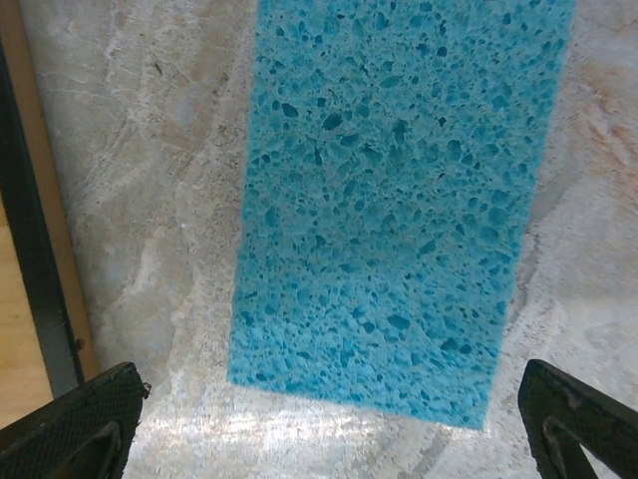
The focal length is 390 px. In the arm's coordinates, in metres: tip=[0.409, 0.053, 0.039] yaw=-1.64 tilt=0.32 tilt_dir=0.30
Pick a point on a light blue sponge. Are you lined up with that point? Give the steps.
Light blue sponge: pixel (399, 200)
Where the gripper would land: (342, 333)
Offset right in the image ≈ 0.017 m
Offset up in the image ≈ 0.042 m
Image right, in the arm's axes = (cos(yaw), sin(yaw)) = (cos(-1.64), sin(-1.64)) = (-0.069, -0.998)
Image up, in the arm's axes = (-sin(yaw), cos(yaw)) = (0.998, -0.069)
Move = offset right * image right + offset up * image up = 0.017 * (-0.069, -0.998) + 0.042 * (0.998, -0.069) = (0.041, -0.020) m
New position = tip + move = (0.409, 0.053) + (0.041, -0.020) = (0.450, 0.033) m
Length of the move = sqrt(0.041^2 + (-0.020)^2) = 0.046 m
Lined up (within 0.02 m)? 0.046 >= 0.02, so no
